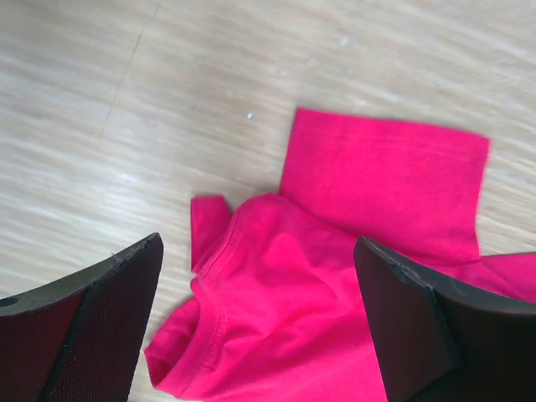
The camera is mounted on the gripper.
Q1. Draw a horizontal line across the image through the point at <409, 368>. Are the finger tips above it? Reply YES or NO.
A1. YES

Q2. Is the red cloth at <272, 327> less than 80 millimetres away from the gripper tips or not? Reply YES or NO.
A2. NO

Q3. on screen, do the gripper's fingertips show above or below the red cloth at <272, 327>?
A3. above

